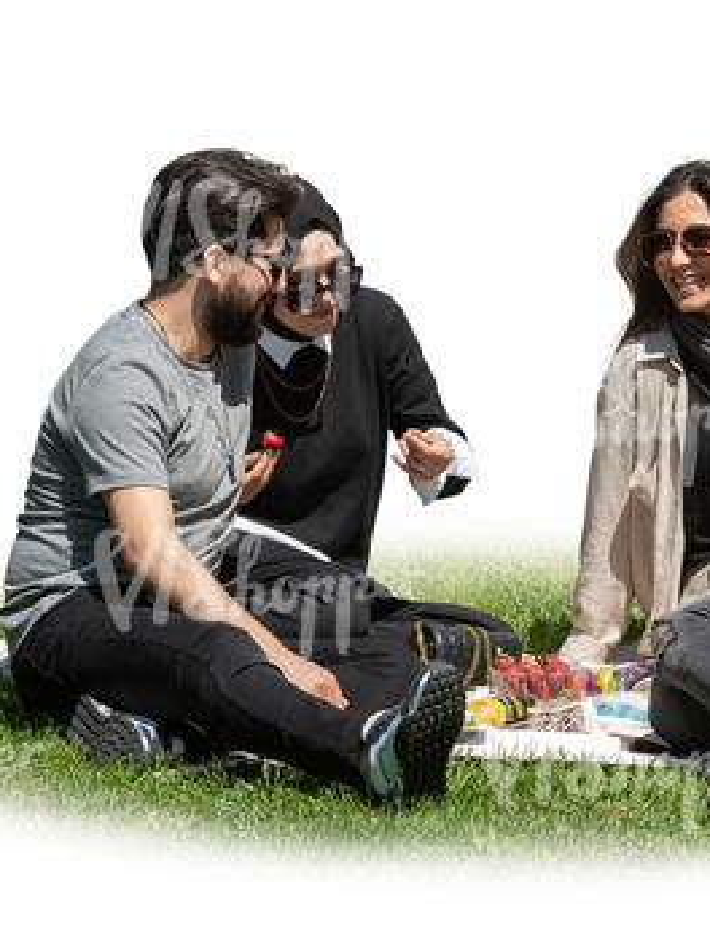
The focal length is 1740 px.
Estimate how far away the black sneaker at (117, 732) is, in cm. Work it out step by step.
Edges: (68, 720), (183, 761)
Physical span across the view ≈ 36.2 cm
Apparent span = √((183 - 68)² + (761 - 720)²) = 122 px
Depth = focal length · physical span / apparent span = 1740 · 36.2 / 122 = 516.3 cm
